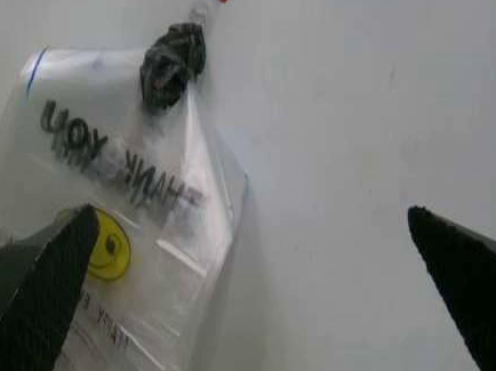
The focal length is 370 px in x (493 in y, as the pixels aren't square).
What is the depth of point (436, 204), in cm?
46.3
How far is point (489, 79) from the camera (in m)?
0.461
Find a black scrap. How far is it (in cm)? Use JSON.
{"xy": [174, 62], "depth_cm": 47.6}
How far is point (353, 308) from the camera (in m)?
0.469
